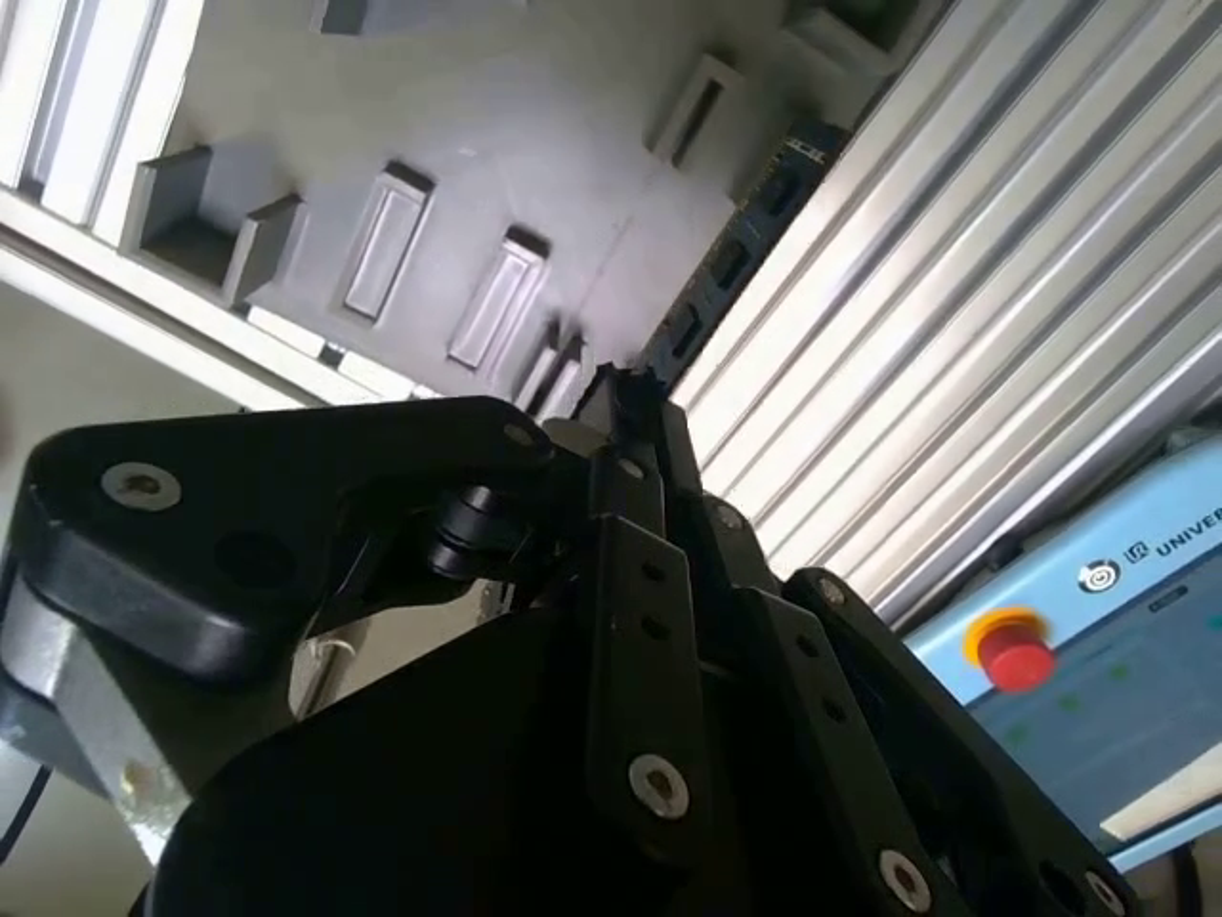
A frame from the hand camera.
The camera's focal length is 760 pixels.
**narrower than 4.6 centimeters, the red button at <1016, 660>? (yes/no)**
yes

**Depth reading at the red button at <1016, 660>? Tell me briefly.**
Roughly 32.5 centimeters.

